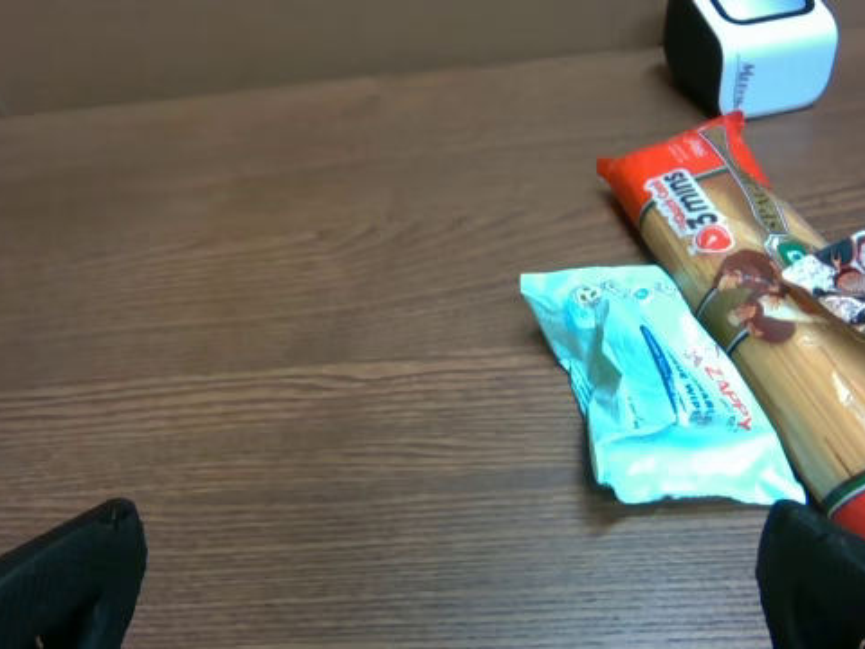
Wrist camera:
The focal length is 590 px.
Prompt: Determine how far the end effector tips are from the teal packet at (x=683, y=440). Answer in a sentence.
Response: The teal packet at (x=683, y=440) sits 171 mm from the gripper's fingertips.

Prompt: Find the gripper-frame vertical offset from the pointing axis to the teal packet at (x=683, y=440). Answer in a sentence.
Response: The up/down offset of the teal packet at (x=683, y=440) from the tool axis, in the gripper frame, is 72 mm down.

